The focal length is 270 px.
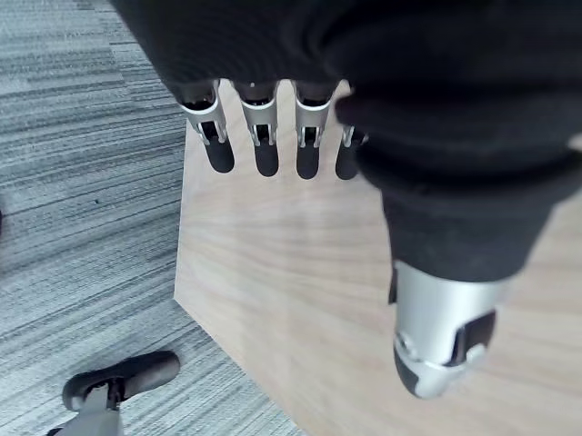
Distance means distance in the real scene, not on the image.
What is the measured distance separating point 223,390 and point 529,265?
0.689 m

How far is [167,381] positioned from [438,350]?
0.646 metres

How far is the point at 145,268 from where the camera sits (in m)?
0.555

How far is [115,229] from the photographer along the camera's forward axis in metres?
0.530

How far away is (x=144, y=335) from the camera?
1.797 ft

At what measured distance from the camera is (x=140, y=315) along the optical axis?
546 millimetres

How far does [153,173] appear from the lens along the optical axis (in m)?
0.570

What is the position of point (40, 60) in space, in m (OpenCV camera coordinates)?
(-0.457, -0.291, 0.481)

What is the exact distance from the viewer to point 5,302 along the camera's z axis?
0.446 meters

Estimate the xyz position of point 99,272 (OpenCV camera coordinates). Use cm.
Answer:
(-37.1, 8.9, 51.4)

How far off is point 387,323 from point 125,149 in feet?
1.981

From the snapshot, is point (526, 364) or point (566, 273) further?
point (526, 364)

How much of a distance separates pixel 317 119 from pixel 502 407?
0.171 m

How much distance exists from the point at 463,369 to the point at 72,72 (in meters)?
0.708

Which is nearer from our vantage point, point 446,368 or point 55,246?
point 446,368

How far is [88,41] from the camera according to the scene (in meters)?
0.519

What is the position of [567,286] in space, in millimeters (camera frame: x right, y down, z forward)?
(89, 20, 91)

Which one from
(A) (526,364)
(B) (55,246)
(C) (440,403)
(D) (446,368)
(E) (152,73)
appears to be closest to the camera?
(D) (446,368)

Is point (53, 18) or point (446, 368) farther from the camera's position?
point (53, 18)

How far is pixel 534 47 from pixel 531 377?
17.0cm

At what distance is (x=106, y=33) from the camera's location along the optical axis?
535mm

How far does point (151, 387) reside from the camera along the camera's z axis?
0.544 metres

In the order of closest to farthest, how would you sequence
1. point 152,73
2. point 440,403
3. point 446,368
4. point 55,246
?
point 446,368 < point 440,403 < point 55,246 < point 152,73
